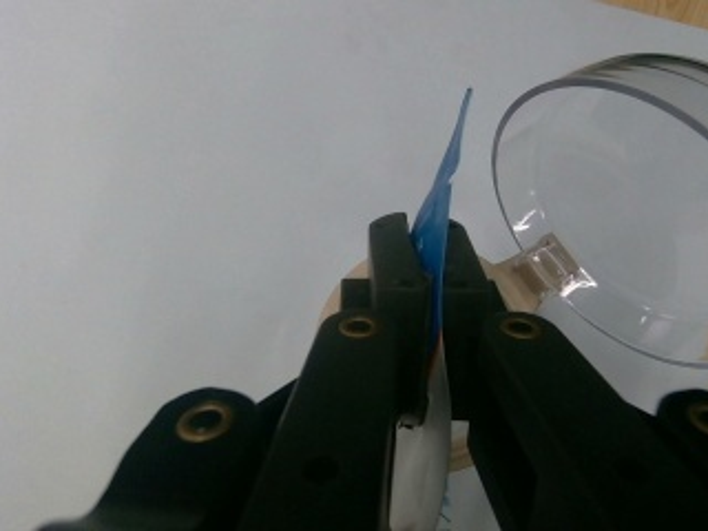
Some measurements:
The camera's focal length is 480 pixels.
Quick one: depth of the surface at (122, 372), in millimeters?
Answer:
273
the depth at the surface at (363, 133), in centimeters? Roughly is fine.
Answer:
28
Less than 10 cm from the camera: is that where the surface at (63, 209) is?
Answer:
nope
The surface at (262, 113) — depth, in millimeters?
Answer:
288
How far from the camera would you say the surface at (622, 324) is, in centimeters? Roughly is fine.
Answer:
14
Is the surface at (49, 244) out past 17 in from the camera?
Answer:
nope
